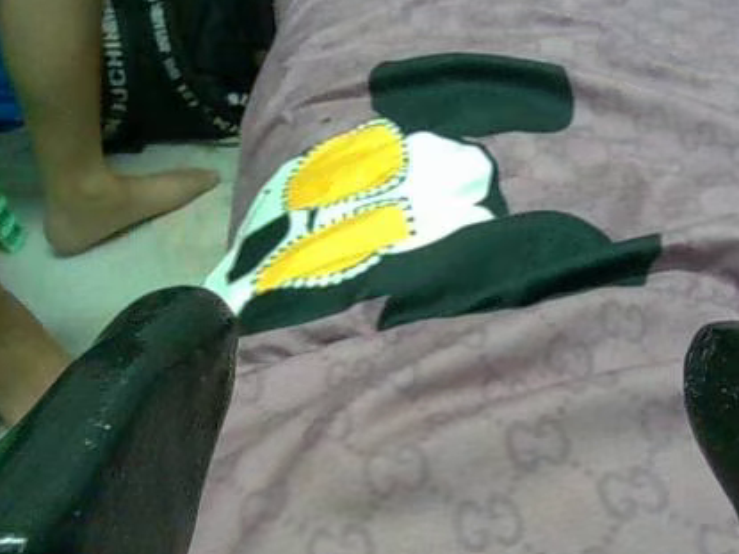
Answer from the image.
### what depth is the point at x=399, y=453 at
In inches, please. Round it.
about 7 in

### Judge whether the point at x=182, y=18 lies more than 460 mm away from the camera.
yes

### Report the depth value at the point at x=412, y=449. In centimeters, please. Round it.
about 19 cm

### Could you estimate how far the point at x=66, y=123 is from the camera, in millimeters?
about 883 mm

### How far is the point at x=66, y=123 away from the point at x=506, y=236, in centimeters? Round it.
about 75 cm

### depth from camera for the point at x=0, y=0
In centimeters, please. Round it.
about 82 cm

